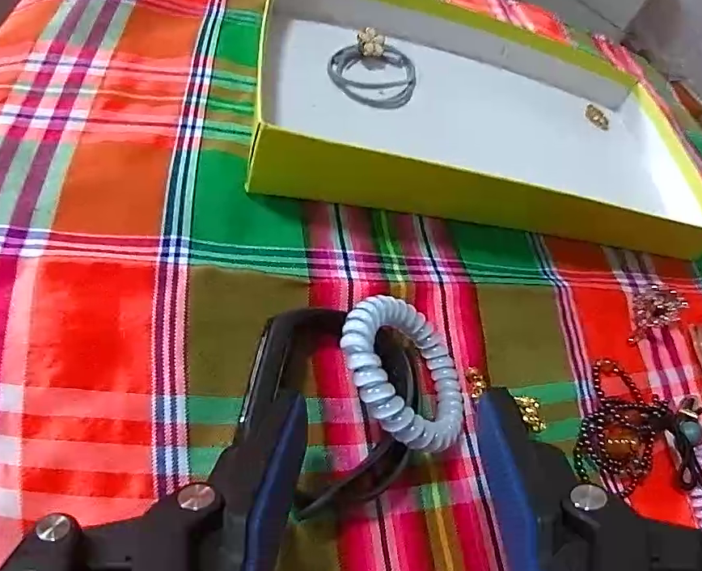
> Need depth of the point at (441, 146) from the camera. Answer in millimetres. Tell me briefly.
The point at (441, 146) is at a depth of 234 mm.
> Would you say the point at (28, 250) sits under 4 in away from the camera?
no
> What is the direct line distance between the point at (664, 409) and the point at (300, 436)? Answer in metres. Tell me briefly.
The estimated distance from the point at (300, 436) to the point at (664, 409) is 0.168 m.
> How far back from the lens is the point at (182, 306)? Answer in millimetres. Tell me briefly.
The point at (182, 306) sits 153 mm from the camera.
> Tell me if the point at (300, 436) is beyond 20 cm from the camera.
no
